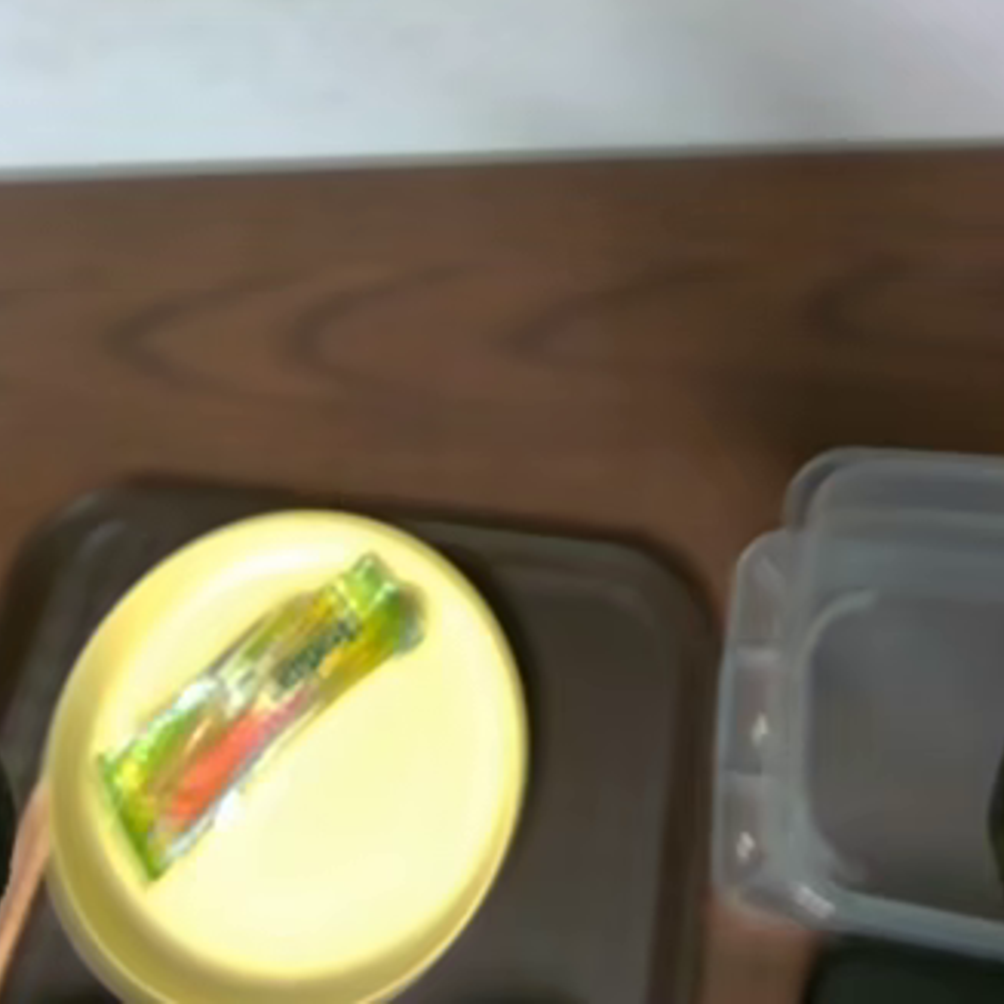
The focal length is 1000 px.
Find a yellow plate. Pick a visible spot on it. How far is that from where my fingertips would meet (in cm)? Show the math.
Where the fingertips would meet: pixel (480, 813), depth ≈ 9.5 cm
Yellow plate: pixel (317, 901), depth ≈ 36.6 cm
Forward = object depth - fingertip depth = 36.6 - 9.5 = 27.1 cm
Right of the fingertips ≈ -6.0 cm
Down from the fingertips ≈ 13.2 cm
Straight-line distance = √(forward² + right² + down²) = √(27.1² + (-6.0)² + 13.2²) = 30.7 cm
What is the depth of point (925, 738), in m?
0.35
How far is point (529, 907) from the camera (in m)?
0.36
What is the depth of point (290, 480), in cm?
44.4
